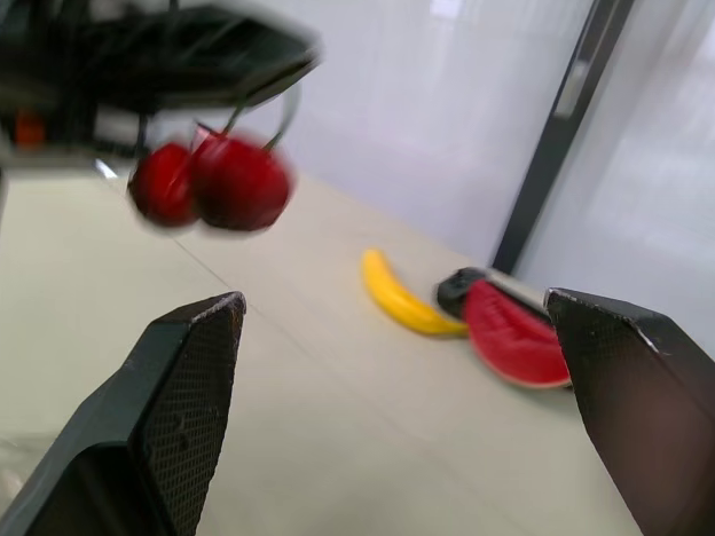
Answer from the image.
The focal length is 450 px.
Prompt: Of the spot at pixel x=654, y=346 and the banana at x=405, y=304, which lies nearer to the camera?
Response: spot at pixel x=654, y=346

Prompt: Which is further off, the spot at pixel x=636, y=349 or the spot at pixel x=355, y=291?
Response: spot at pixel x=355, y=291

Prompt: Could you estimate how far the spot at pixel x=242, y=159 is from the camera? [cm] A rough figure will do.
Response: 12

Prompt: How far from the camera would you say the spot at pixel x=369, y=266 is? [cm] A rough figure will do.
Response: 55

Prompt: distance from camera to the spot at pixel x=188, y=454? [cm] A rough figure will do.
Response: 7

